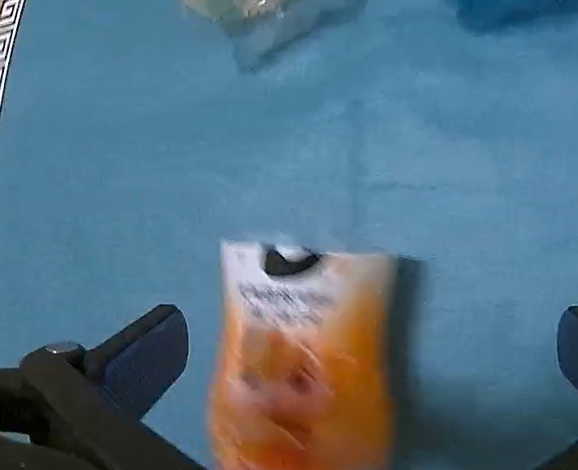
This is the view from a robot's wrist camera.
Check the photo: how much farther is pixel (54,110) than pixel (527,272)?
about 11.1 cm
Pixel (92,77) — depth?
about 30.5 cm
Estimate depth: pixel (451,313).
about 21.4 cm
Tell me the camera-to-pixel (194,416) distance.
about 25.7 cm
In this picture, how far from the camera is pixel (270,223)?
about 25.0 cm
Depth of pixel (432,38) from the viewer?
about 22.8 cm
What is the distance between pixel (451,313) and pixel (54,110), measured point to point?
about 23.4 cm
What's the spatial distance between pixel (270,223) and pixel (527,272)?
about 10.4 cm
